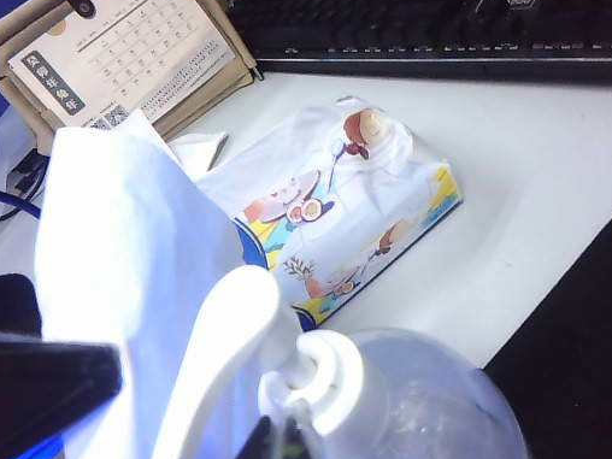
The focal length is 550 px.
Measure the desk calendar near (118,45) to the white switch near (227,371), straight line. approx. 0.454 meters
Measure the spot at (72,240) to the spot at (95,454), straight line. approx. 0.052 meters
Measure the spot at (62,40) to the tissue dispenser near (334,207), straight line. approx. 0.335 meters
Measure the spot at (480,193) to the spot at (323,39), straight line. approx. 0.213 meters
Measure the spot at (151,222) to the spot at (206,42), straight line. approx. 0.396 meters
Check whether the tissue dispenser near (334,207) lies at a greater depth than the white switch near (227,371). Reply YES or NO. YES
